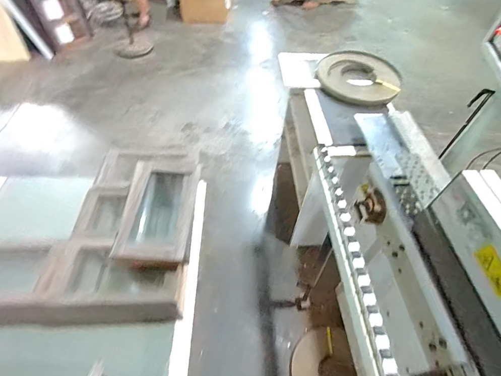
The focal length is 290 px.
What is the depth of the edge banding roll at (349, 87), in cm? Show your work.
Endpoints: (315, 68), (401, 88)
Actual size ≈ 43.5 cm
Apparent size = sqrt((401 - 315)^2 + (88 - 68)^2) = 88 px
Distance = focal length * actual size / apparent size = 290 * 43.5 / 88 = 143.4 cm
